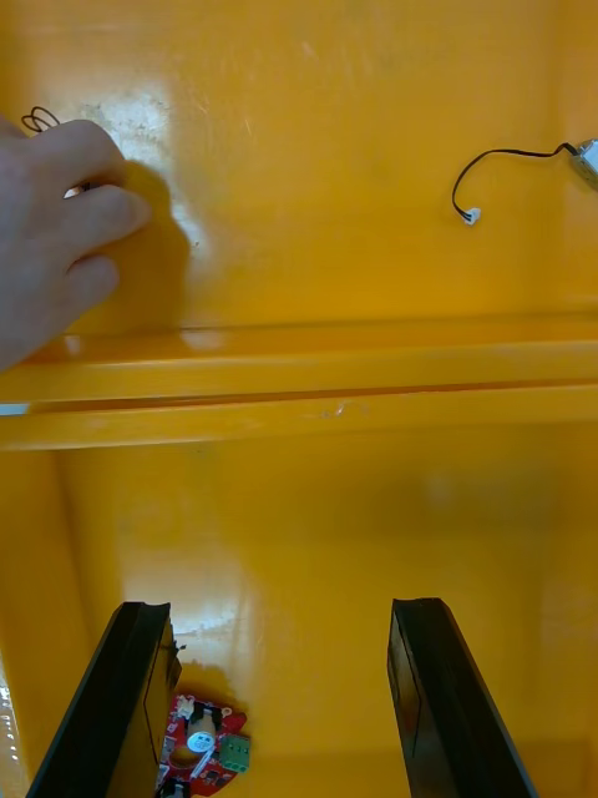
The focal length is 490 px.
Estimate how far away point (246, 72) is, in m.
0.220
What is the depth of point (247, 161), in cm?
22.8
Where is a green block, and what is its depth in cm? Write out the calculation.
Position in the image: (233, 752)
Endpoints: (219, 752), (248, 754)
Span in the image = sqrt((248 - 219)^2 + (754 - 752)^2) = 29 px
Actual span: about 1.7 cm
Distance from the camera = focal length * actual span / span in the image = 490 * 1.7 / 29 = 28.7 cm
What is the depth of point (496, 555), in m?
0.273
